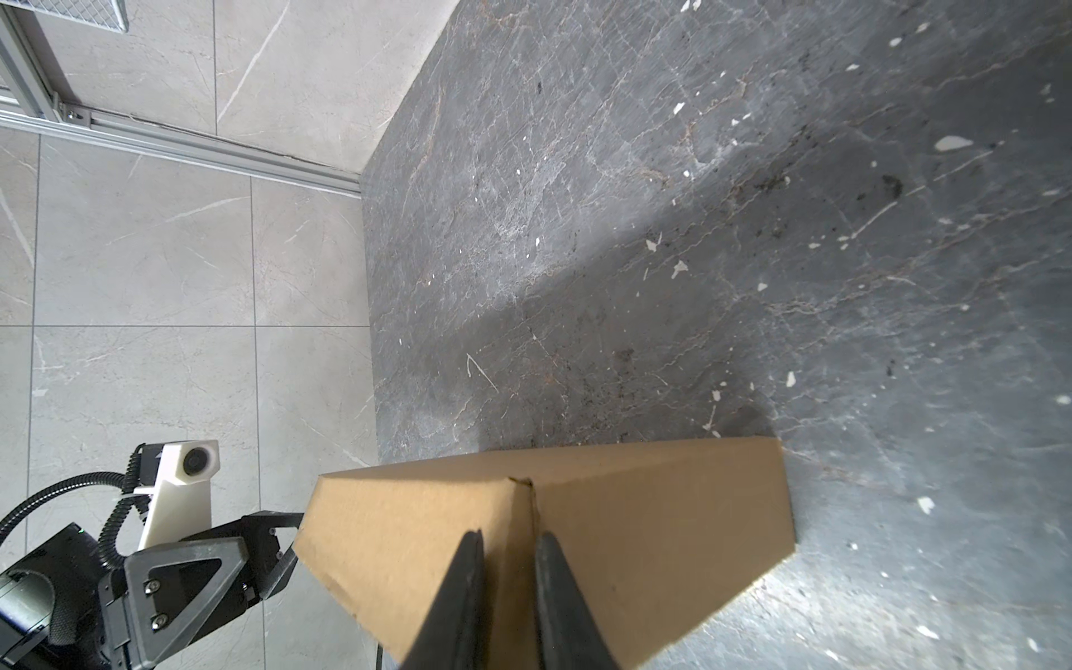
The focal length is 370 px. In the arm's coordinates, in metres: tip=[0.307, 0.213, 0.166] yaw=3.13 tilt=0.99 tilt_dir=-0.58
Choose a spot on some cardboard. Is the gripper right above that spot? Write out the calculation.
Cardboard: pixel (668, 520)
Going straight down, the gripper lands at: (509, 551)
Error right in the image ≈ 0.009 m
Error up in the image ≈ -0.007 m (measured parallel to the ground, though from here the point appears above the landing spot)
Image right, in the arm's axes = (cos(yaw), sin(yaw)) = (cos(3.13), sin(3.13)) = (-1.000, 0.012)
Image up, in the arm's axes = (-sin(yaw), cos(yaw)) = (-0.012, -1.000)
Move = error right · image right + error up · image up = 0.009 · (-1.000, 0.012) + (-0.007) · (-0.012, -1.000) = (-0.009, 0.007) m
New position = tip + move = (0.307, 0.213) + (-0.009, 0.007) = (0.298, 0.220) m
Distance to move = √((-0.009)² + 0.007²) = 0.011 m
Lined up (within 0.02 m)? 0.011 < 0.02, so yes
